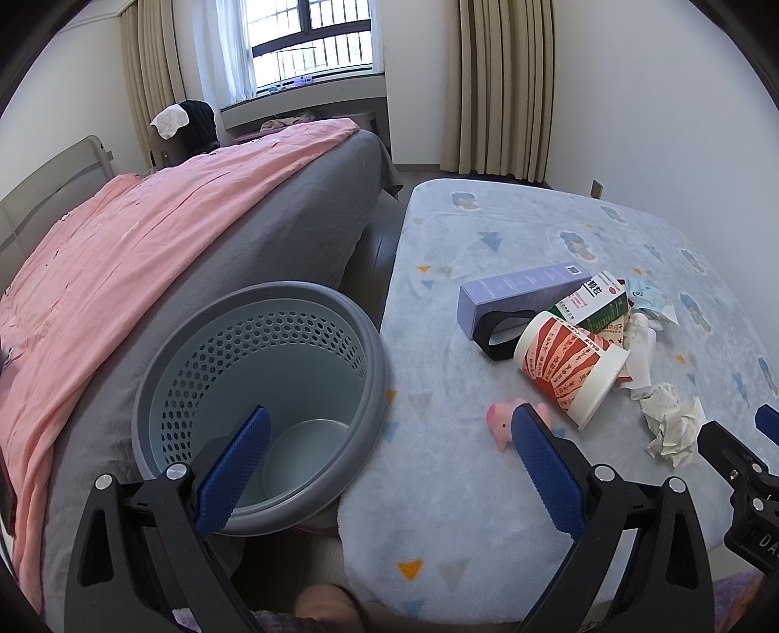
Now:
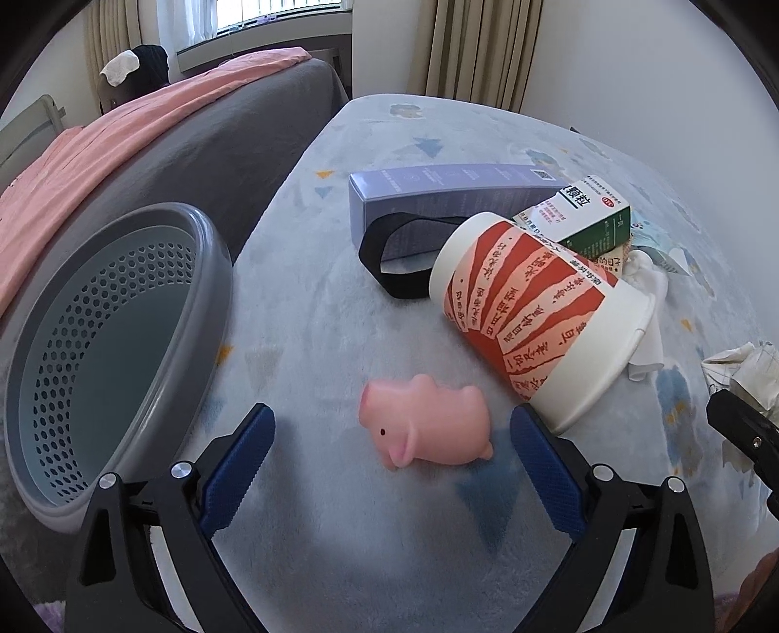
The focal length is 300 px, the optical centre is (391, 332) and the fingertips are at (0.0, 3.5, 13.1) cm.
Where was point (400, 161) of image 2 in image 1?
[475, 258]
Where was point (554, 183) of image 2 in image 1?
[581, 276]
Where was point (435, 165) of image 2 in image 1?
[509, 273]
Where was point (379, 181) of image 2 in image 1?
[481, 290]
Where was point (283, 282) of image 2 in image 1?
[423, 352]
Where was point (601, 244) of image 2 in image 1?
[608, 318]
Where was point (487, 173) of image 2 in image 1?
[541, 277]
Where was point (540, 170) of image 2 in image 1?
[571, 265]
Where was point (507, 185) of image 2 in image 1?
[552, 285]
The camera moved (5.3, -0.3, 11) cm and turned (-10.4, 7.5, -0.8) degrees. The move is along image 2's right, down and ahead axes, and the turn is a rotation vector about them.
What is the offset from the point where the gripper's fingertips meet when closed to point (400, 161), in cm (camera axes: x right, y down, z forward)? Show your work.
In image 1: (475, 258)
Lens distortion: too large to triangulate
Depth by eye ≈ 24.4 cm
Right of the camera ≈ 0.8 cm
Down from the camera ≈ -15.7 cm
Offset = (right, down, depth) - fingertips = (0.8, -15.7, 24.4) - (0.0, 3.5, 13.1) = (0.8, -19.2, 11.3) cm
Is that point where the fingertips would close? no
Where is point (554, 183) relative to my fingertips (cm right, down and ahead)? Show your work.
In image 1: (581, 276)
Lens distortion: too large to triangulate
Depth by eye ≈ 16.3 cm
Right of the camera ≈ 11.1 cm
Down from the camera ≈ -10.1 cm
Offset = (right, down, depth) - fingertips = (11.1, -10.1, 16.3) - (0.0, 3.5, 13.1) = (11.1, -13.6, 3.2) cm
Is that point where the fingertips would close? no
